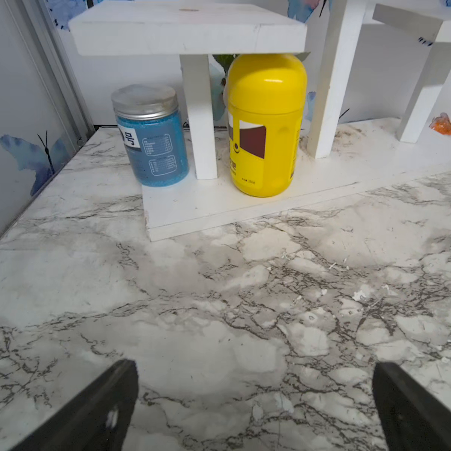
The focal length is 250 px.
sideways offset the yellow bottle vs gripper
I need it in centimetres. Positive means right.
+0.9

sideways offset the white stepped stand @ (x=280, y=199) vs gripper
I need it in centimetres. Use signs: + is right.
+3.0

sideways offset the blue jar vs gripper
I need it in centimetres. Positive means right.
-10.1

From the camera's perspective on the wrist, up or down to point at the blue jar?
up

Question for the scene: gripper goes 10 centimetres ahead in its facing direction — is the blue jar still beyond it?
Yep.

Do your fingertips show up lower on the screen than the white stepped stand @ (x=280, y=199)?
Yep.

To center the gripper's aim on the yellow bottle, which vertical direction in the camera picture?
up

